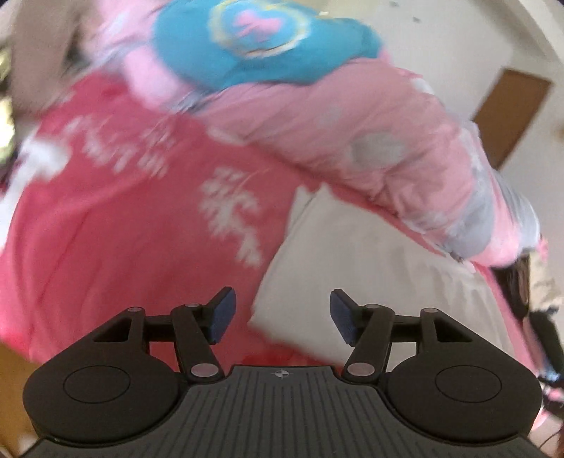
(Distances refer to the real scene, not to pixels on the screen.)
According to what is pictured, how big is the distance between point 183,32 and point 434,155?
1.560ft

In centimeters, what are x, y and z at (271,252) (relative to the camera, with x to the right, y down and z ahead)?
(-1.2, 2.4, 26.9)

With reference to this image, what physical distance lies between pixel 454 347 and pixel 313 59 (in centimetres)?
37.1

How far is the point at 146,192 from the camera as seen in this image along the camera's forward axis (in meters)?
0.243

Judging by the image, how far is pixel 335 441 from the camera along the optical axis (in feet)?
0.127

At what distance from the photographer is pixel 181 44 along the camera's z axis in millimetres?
307

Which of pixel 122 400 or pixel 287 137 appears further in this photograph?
pixel 287 137

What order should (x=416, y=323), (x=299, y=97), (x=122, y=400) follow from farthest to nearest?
(x=299, y=97)
(x=416, y=323)
(x=122, y=400)

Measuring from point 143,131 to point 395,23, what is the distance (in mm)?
2664

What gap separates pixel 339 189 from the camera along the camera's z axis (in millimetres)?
494

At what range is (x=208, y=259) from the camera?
0.737ft

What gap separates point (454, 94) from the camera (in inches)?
82.37

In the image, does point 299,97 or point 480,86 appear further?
point 480,86

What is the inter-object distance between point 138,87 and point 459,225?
727 millimetres

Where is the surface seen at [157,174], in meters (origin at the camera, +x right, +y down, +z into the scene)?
(-0.143, -0.062, 0.269)

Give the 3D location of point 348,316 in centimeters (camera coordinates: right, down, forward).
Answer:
(2.9, 3.8, 10.8)

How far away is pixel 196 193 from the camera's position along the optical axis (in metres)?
0.282

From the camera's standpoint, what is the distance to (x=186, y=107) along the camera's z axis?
41.9 cm

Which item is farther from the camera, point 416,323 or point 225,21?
point 225,21

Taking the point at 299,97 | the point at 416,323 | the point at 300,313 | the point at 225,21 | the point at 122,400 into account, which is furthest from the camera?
the point at 299,97

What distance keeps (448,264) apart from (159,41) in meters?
0.679

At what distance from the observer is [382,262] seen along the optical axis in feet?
1.119

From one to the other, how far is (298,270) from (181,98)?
372 millimetres
